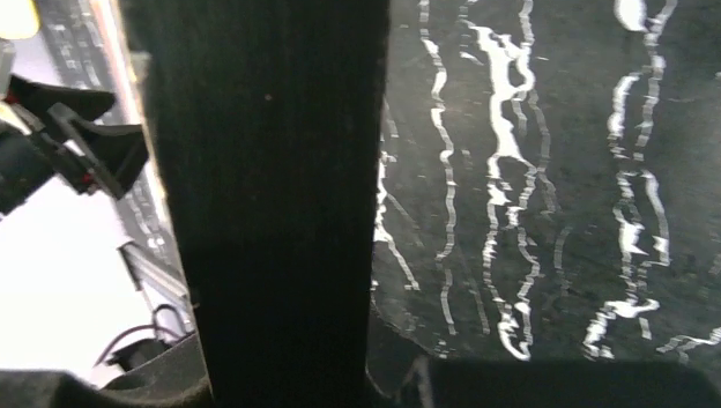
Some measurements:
1. Distance from the spot at pixel (8, 336) to the spot at pixel (696, 51) (mm)? Number only.
950
2. So how far away from us is the spot at pixel (8, 336) in this picture (mm)? Number only.
772
3. If I'm looking through this camera, how far away is the spot at pixel (652, 12) (mm)? Number only.
190
